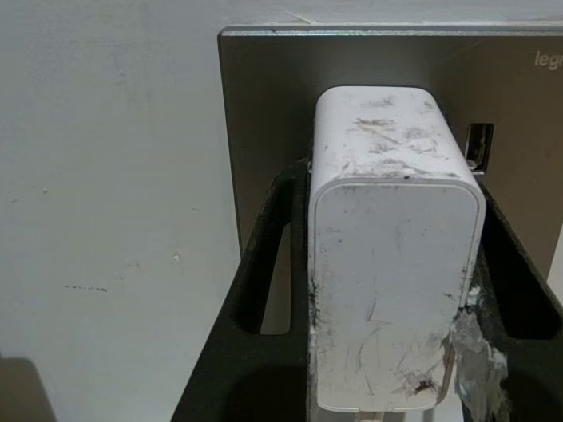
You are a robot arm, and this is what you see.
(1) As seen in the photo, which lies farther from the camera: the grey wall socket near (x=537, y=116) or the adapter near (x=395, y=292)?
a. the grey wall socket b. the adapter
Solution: a. the grey wall socket
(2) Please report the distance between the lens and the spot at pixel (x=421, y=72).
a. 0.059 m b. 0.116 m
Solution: b. 0.116 m
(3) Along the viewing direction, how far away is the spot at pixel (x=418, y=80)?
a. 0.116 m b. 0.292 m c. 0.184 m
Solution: a. 0.116 m
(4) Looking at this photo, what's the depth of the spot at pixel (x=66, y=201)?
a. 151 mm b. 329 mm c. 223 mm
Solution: a. 151 mm
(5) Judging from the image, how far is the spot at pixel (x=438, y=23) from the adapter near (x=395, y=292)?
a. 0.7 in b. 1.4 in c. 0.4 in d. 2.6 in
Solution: d. 2.6 in
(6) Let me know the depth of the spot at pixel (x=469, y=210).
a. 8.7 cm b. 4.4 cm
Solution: a. 8.7 cm
